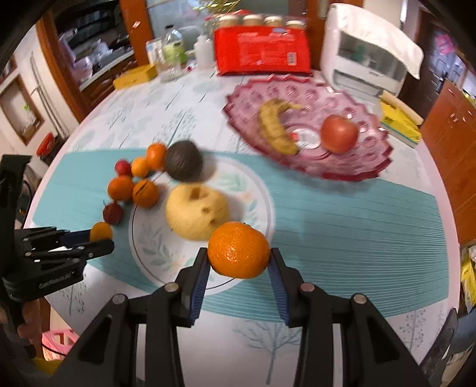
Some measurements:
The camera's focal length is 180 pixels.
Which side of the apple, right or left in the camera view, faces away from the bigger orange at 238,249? right
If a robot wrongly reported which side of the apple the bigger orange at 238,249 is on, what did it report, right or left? right
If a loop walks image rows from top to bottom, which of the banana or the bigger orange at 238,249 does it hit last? the bigger orange
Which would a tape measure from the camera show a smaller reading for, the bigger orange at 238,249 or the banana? the bigger orange
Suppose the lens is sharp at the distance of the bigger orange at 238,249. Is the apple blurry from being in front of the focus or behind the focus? behind the focus
